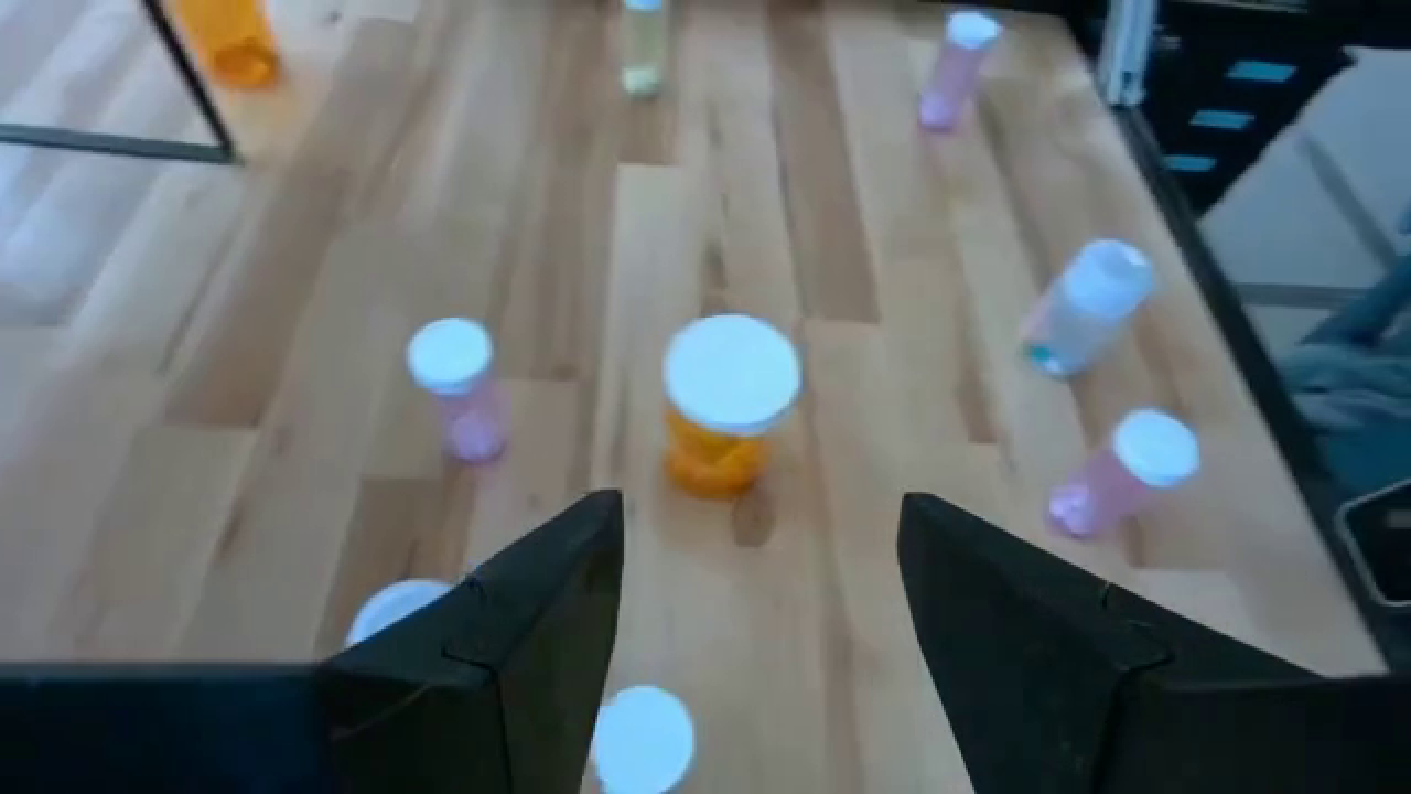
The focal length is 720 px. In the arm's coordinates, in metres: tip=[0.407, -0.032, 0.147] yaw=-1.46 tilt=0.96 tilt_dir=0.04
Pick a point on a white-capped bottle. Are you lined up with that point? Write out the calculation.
White-capped bottle: at (1105, 285)
Where the gripper would land if lowered straight down: (695, 727)
Error right in the image: about 0.161 m
Error up in the image: about 0.158 m
Image right, in the arm's axes = (cos(yaw), sin(yaw)) = (cos(-1.46), sin(-1.46)) = (0.111, -0.994)
Image up, in the arm's axes = (-sin(yaw), cos(yaw)) = (0.994, 0.111)
Move = error right * image right + error up * image up = 0.161 * (0.111, -0.994) + 0.158 * (0.994, 0.111) = (0.175, -0.142) m
New position = tip + move = (0.407, -0.032) + (0.175, -0.142) = (0.582, -0.174) m
Distance to move = sqrt(0.175^2 + (-0.142)^2) = 0.225 m
Lined up (within 0.02 m)? 0.225 >= 0.02, so no
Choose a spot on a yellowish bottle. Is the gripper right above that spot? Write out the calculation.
Yellowish bottle: at (640, 43)
Where the gripper would land if lowered straight down: (695, 727)
Error right in the image: about -0.038 m
Error up in the image: about 0.339 m
Image right, in the arm's axes = (cos(yaw), sin(yaw)) = (cos(-1.46), sin(-1.46)) = (0.111, -0.994)
Image up, in the arm's axes = (-sin(yaw), cos(yaw)) = (0.994, 0.111)
Move = error right * image right + error up * image up = -0.038 * (0.111, -0.994) + 0.339 * (0.994, 0.111) = (0.333, 0.075) m
New position = tip + move = (0.407, -0.032) + (0.333, 0.075) = (0.740, 0.043) m
Distance to move = sqrt(0.333^2 + 0.075^2) = 0.341 m
Lined up (within 0.02 m)? 0.341 >= 0.02, so no
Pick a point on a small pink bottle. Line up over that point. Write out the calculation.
Small pink bottle: at (1143, 464)
Where the gripper would land if lowered straight down: (695, 727)
Error right in the image: about 0.148 m
Error up in the image: about 0.075 m
Image right, in the arm's axes = (cos(yaw), sin(yaw)) = (cos(-1.46), sin(-1.46)) = (0.111, -0.994)
Image up, in the arm's axes = (-sin(yaw), cos(yaw)) = (0.994, 0.111)
Move = error right * image right + error up * image up = 0.148 * (0.111, -0.994) + 0.075 * (0.994, 0.111) = (0.091, -0.139) m
New position = tip + move = (0.407, -0.032) + (0.091, -0.139) = (0.498, -0.171) m
Distance to move = sqrt(0.091^2 + (-0.139)^2) = 0.166 m
Lined up already (within 0.02 m)? 0.166 >= 0.02, so no
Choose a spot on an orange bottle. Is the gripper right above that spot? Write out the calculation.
Orange bottle: at (232, 69)
Where the gripper would land if lowered straight down: (695, 727)
Error right in the image: about -0.253 m
Error up in the image: about 0.314 m
Image right, in the arm's axes = (cos(yaw), sin(yaw)) = (cos(-1.46), sin(-1.46)) = (0.111, -0.994)
Image up, in the arm's axes = (-sin(yaw), cos(yaw)) = (0.994, 0.111)
Move = error right * image right + error up * image up = -0.253 * (0.111, -0.994) + 0.314 * (0.994, 0.111) = (0.284, 0.286) m
New position = tip + move = (0.407, -0.032) + (0.284, 0.286) = (0.691, 0.254) m
Distance to move = sqrt(0.284^2 + 0.286^2) = 0.403 m
Lined up (within 0.02 m)? 0.403 >= 0.02, so no
